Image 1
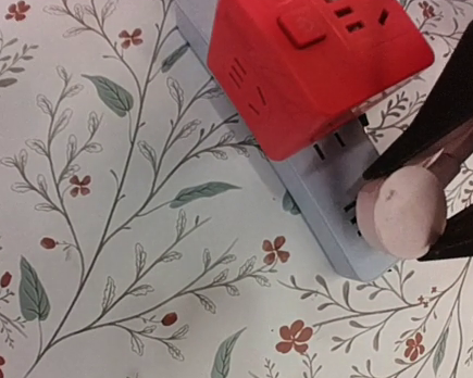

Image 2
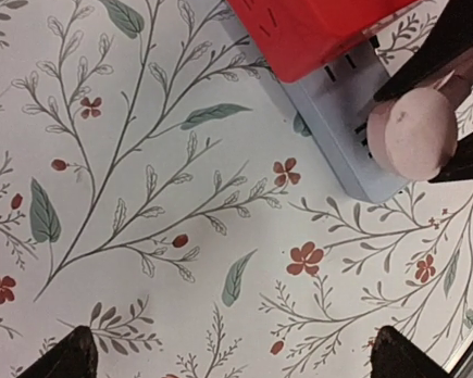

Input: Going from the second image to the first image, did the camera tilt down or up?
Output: up
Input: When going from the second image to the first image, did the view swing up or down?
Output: up
